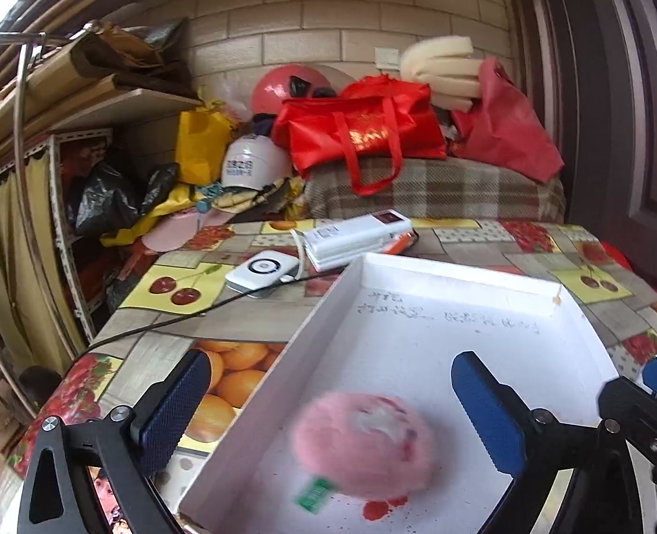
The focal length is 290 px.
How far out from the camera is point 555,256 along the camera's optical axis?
1.340ft

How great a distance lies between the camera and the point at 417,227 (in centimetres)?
49.9

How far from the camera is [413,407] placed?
0.176 m

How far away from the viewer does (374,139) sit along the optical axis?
1.941 feet

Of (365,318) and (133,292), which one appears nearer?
(365,318)

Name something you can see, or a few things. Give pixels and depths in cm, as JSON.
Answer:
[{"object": "long white carton", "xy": [358, 242], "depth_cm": 37.7}, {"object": "pink plush ball", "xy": [368, 447], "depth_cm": 11.0}, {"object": "white shallow box", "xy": [434, 268], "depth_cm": 29.8}]

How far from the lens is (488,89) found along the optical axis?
543mm

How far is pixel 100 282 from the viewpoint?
2.545 feet

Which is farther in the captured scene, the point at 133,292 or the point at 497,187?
the point at 497,187

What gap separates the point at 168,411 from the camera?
7.1 cm

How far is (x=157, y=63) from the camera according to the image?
0.627 metres

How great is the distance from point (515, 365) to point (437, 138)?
0.610m

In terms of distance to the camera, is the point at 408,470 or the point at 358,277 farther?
the point at 358,277

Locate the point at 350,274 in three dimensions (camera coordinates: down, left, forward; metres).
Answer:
(0.008, -0.022, 0.293)

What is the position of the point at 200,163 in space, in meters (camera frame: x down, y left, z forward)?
(-0.291, 0.358, 0.719)

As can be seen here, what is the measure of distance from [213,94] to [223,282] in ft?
2.238

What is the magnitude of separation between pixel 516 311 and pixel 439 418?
0.574 feet

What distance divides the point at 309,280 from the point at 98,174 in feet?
2.586
